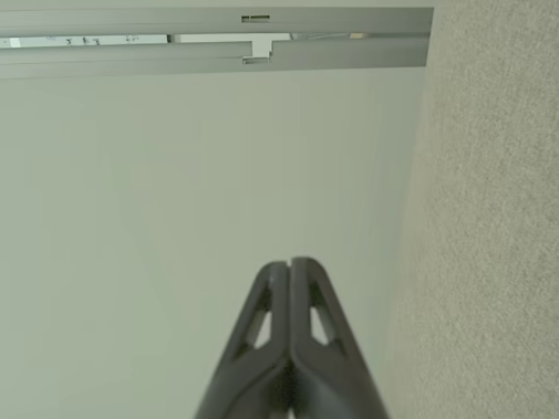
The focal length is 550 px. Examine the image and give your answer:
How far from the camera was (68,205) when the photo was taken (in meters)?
0.759

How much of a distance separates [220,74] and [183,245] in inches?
10.23

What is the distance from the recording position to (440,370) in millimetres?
366

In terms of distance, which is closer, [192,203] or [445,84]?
[445,84]

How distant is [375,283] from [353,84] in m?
0.322

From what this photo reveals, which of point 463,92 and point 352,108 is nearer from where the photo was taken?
point 463,92

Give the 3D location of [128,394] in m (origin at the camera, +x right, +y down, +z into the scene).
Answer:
(-0.258, 0.319, 0.922)

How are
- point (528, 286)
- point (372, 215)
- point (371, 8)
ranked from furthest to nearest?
point (372, 215)
point (371, 8)
point (528, 286)

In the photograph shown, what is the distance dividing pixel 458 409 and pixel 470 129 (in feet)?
0.558

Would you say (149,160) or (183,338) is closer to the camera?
(149,160)

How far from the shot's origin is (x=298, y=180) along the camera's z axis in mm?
775

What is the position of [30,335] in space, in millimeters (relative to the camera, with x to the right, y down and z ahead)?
(-393, 200, 848)

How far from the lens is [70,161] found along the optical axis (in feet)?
2.400

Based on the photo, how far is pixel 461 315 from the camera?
1.067 ft

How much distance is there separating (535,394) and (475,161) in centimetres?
12.6

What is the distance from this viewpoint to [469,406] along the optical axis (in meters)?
0.315

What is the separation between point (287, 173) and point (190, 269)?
0.693ft

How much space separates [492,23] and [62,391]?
876 mm

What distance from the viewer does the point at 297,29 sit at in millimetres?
691

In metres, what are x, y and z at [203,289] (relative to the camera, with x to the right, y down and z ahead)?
(-0.118, 0.125, 0.846)

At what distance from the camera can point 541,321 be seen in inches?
9.27

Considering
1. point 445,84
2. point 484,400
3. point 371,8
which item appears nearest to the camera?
point 484,400

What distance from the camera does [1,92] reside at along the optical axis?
0.679 metres
